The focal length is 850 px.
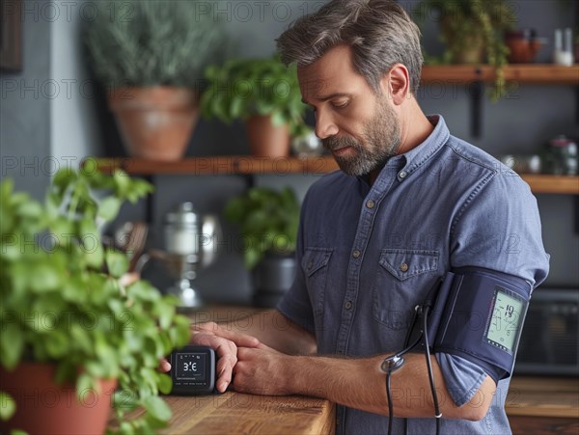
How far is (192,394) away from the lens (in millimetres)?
1315

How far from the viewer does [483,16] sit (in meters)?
2.73

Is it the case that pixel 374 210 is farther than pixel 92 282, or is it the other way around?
pixel 374 210

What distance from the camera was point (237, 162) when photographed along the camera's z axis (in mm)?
2811

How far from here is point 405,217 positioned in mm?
1562

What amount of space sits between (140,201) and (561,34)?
1.58 meters

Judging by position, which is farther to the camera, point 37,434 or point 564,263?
point 564,263

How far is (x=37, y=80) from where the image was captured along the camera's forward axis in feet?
8.70

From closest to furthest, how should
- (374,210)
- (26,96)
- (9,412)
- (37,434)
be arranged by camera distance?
(9,412) → (37,434) → (374,210) → (26,96)

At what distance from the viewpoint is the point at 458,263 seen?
4.74 ft

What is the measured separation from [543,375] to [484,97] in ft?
3.16

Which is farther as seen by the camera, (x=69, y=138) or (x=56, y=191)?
(x=69, y=138)

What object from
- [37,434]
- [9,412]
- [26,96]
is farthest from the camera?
[26,96]

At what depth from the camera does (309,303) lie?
1823 millimetres

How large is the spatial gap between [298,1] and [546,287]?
1318mm

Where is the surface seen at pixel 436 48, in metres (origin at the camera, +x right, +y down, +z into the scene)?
(0.51, -0.59, 2.96)

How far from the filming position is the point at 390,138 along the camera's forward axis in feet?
5.38

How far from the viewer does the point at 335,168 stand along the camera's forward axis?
2.72 metres

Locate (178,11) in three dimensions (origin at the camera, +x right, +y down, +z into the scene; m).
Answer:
(-0.38, -0.70, 2.89)

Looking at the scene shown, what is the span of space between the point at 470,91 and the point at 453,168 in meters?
1.48

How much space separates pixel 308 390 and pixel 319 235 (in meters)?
0.47

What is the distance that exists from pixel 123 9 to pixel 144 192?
2177 mm

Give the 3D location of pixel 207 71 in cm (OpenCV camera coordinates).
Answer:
(-27, -49, 283)
